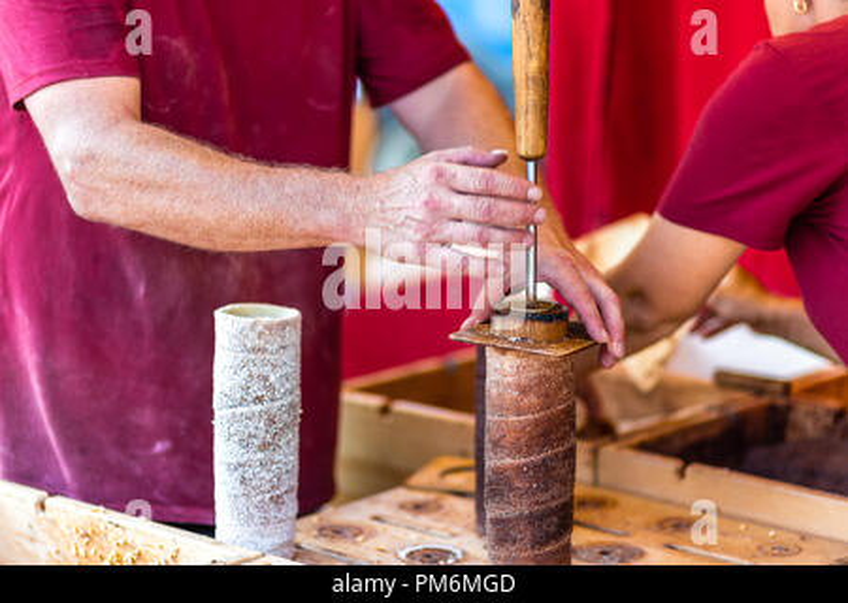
Q1. What's the camera depth reading for the browned chimney cake at x=528, y=434? Report lengths in feet.
A1. 5.4

Q2. Compared to the metal rod at x=536, y=242, how much farther from the lens is the spot at x=168, y=428? Report lengths in feet.
A2. 1.0

Q3. If I'm looking through this camera, how far away is the spot at x=784, y=136? Report lengths in feet.
A3. 5.9

Q4. From where this photo was taken, how far away is the spot at x=242, y=206? Report lengths in feet.
A4. 5.8

Q5. Where along the depth axis is the spot at x=29, y=513, counting from the camera? Report lengths in feet.
A5. 6.0

